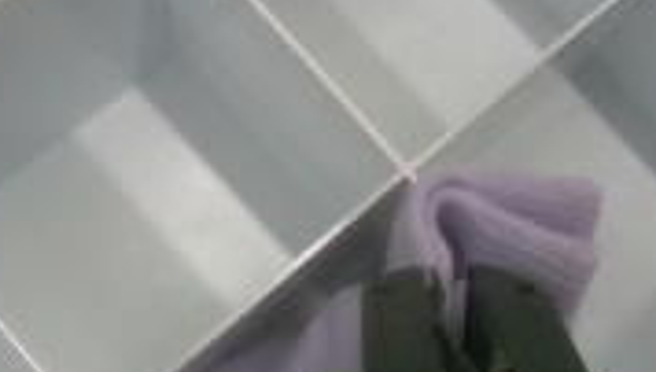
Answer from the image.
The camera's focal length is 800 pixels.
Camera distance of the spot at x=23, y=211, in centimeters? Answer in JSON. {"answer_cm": 17.3}
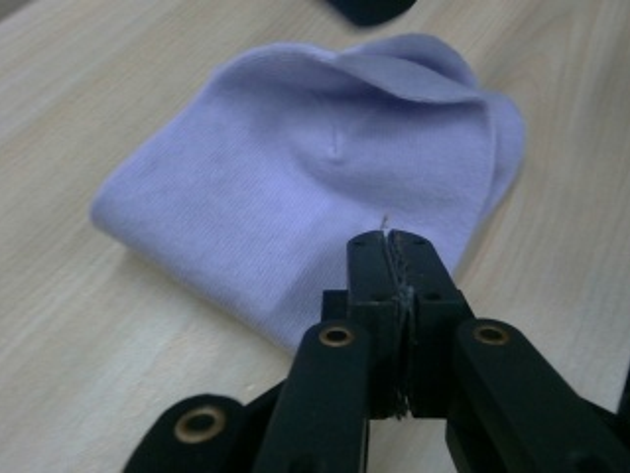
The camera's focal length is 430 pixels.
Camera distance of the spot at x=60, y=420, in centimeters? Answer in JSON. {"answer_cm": 10.4}
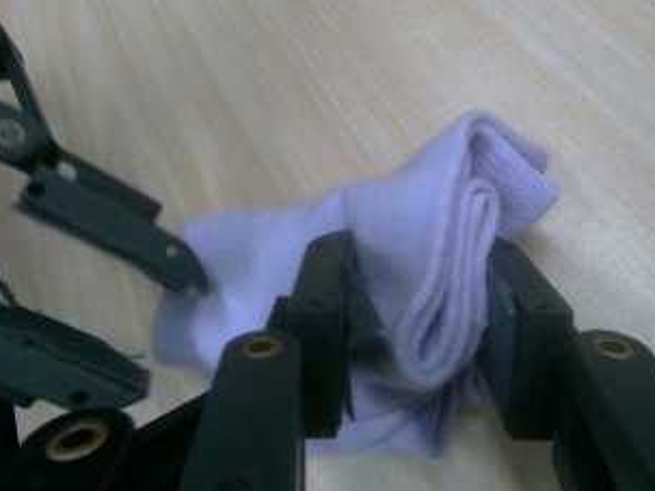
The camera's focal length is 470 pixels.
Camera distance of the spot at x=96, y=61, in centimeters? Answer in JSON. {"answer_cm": 20.3}
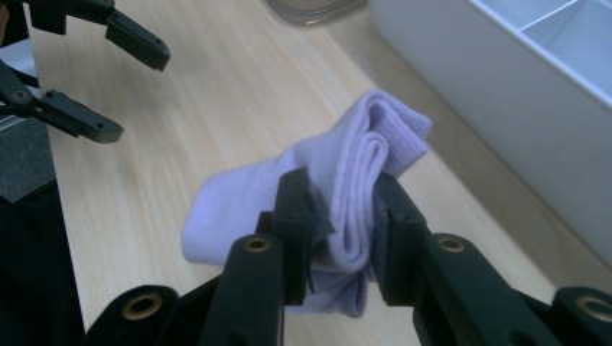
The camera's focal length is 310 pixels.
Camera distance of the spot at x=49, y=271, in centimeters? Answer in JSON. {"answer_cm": 26.8}
